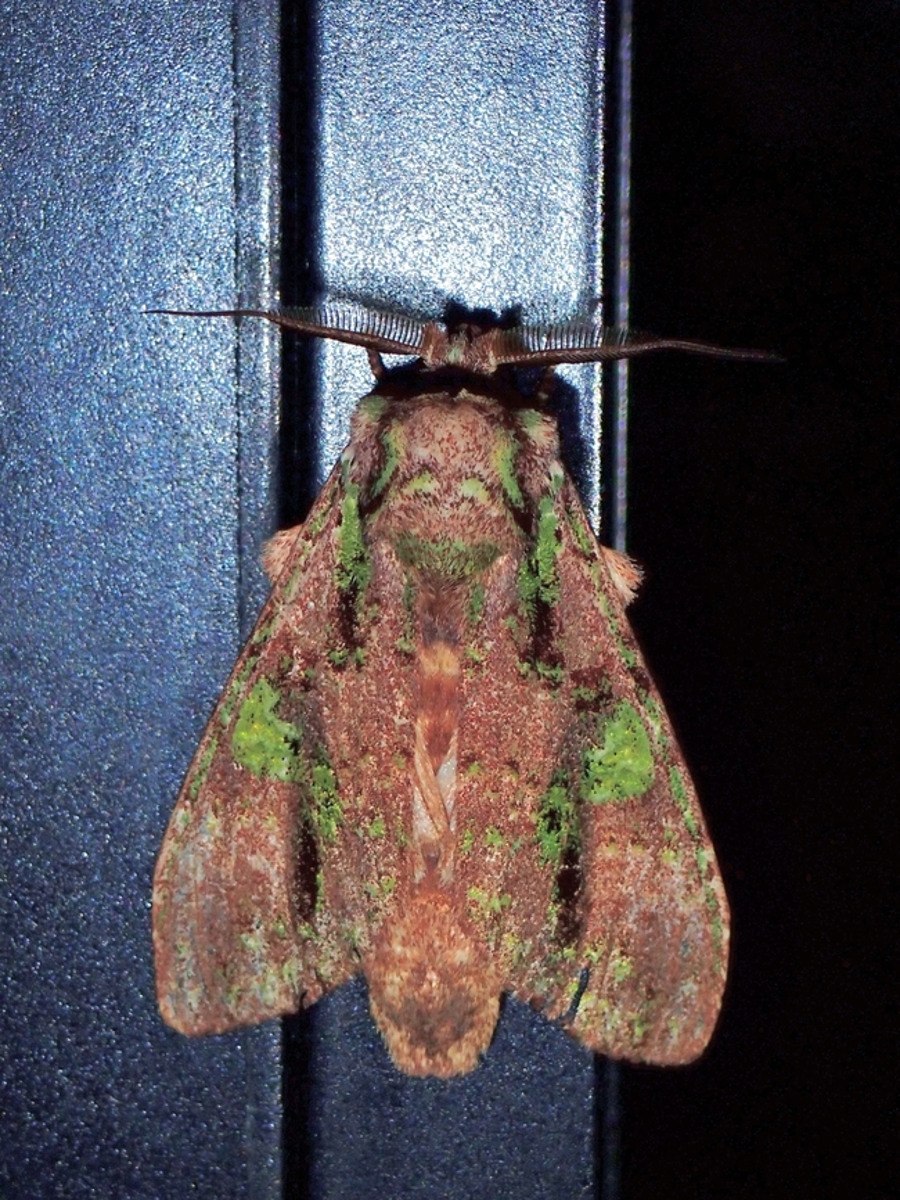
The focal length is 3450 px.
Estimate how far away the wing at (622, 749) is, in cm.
15.0
